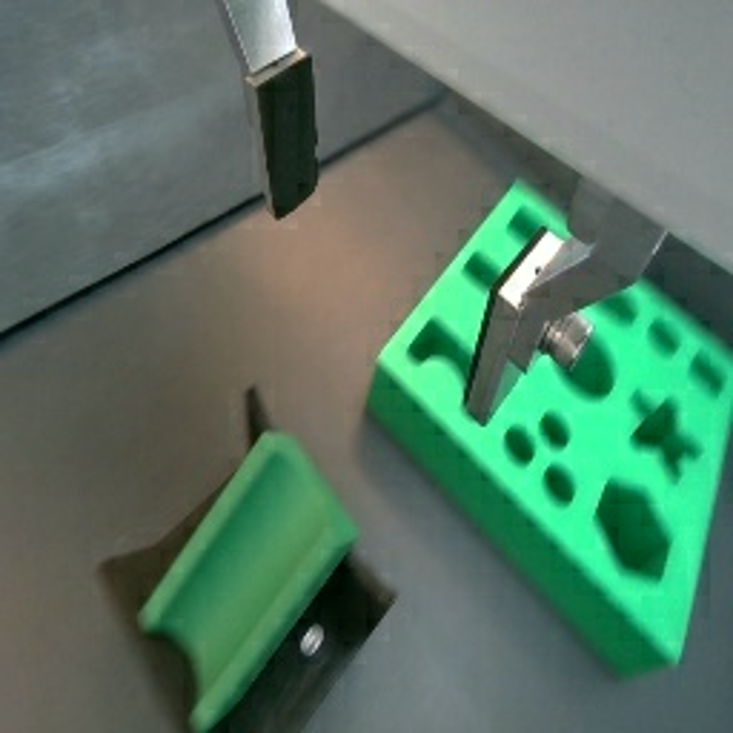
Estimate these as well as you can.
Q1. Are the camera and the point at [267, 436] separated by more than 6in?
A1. yes

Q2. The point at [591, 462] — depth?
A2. 12.2in

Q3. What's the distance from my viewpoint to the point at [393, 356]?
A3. 12.6in

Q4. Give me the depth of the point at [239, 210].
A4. 16.8in

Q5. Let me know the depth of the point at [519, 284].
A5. 4.4in

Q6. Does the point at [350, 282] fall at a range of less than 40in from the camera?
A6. yes

